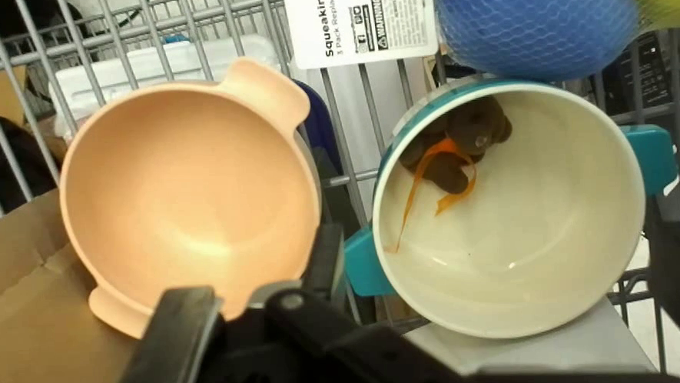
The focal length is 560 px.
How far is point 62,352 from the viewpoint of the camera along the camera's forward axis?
27.4cm

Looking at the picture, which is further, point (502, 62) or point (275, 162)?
point (275, 162)

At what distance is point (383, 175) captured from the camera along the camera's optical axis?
9.97 inches

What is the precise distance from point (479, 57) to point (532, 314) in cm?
13.5

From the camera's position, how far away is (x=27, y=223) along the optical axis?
0.961 ft

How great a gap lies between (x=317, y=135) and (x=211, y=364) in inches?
9.33

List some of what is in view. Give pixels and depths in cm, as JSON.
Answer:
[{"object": "salmon-pink bowl", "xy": [192, 186], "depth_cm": 31.9}, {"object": "cream-white bowl", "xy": [545, 231], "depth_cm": 30.9}, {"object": "brown bear plush toy", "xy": [476, 124], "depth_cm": 27.1}]

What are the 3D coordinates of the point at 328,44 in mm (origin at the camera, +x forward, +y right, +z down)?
(278, -5, -72)

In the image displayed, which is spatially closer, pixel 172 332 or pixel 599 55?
pixel 172 332

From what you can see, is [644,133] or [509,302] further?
[509,302]

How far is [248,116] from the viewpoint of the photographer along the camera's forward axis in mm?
276

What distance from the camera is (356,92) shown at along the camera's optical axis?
1.077 feet

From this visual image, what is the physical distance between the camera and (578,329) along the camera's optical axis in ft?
0.886

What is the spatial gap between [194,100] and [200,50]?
0.150 feet

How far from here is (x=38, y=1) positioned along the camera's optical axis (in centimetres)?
87.6

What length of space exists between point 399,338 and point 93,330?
23.9 centimetres

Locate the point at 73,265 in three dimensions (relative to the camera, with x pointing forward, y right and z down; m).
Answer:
(0.298, -0.132, 0.037)

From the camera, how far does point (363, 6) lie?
0.263 metres
